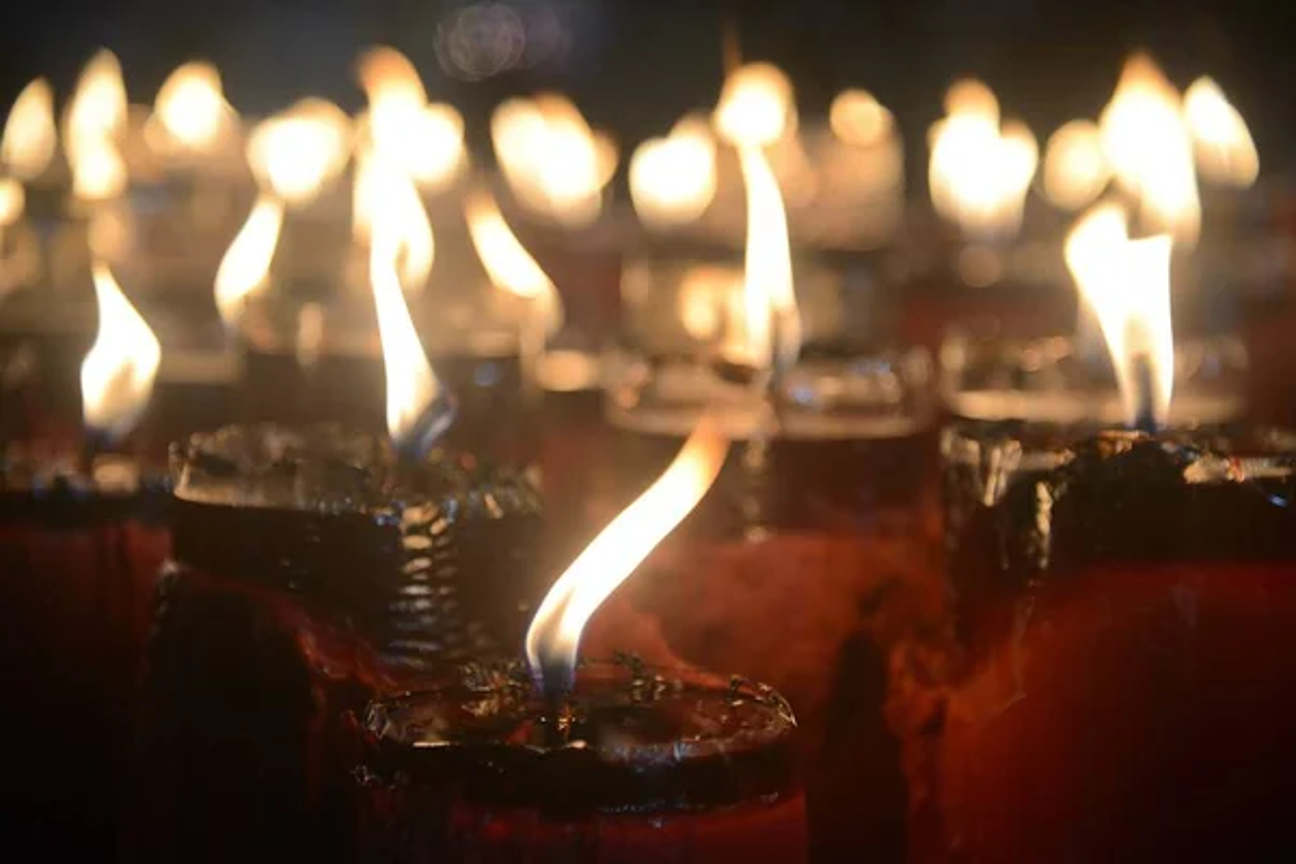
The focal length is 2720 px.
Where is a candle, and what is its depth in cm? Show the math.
Position in the image: (582, 772)
Endpoints: (366, 772), (789, 767)
Apparent span = √((789 − 366)² + (772 − 767)²) = 423 px
Actual span ≈ 6.5 cm
Distance from the camera = focal length × actual span / apparent span = 2720 × 6.5 / 423 = 41.8 cm
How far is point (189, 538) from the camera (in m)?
0.51
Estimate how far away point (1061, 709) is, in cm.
49.5
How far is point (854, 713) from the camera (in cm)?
57.6
